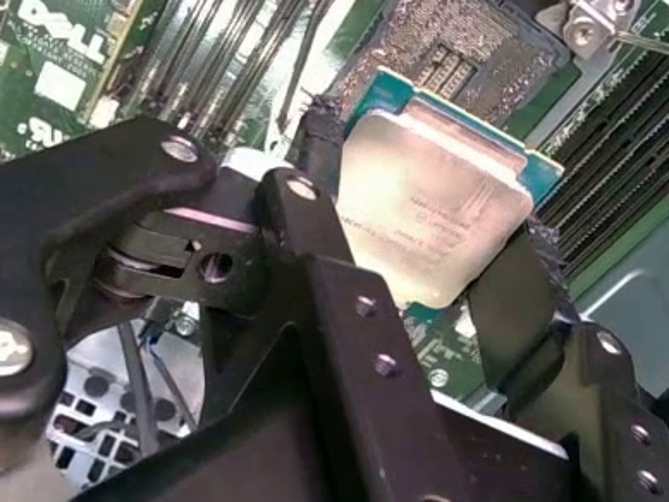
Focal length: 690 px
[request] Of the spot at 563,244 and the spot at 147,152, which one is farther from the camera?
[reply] The spot at 563,244
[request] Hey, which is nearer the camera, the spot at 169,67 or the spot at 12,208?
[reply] The spot at 12,208
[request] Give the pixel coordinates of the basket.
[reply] Basket not visible
